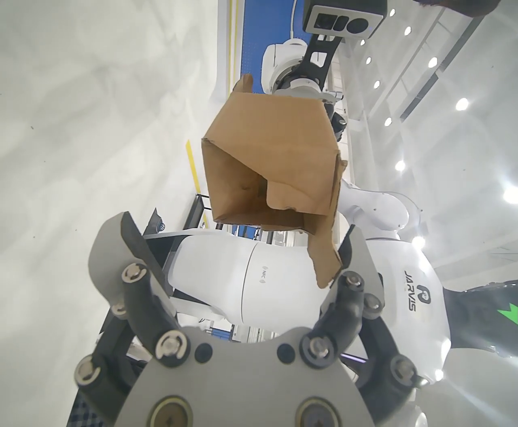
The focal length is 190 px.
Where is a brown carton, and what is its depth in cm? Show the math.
Position in the image: (274, 166)
Edges: (211, 124), (336, 204)
Size in the image = √((336 − 211)² + (204 − 124)²) = 148 px
True size ≈ 9.4 cm
Depth = focal length × true size ÷ size in the image = 190 × 9.4 ÷ 148 = 12.1 cm
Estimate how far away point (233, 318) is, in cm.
44.5
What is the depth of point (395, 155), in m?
4.53
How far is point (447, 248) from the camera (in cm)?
322.4
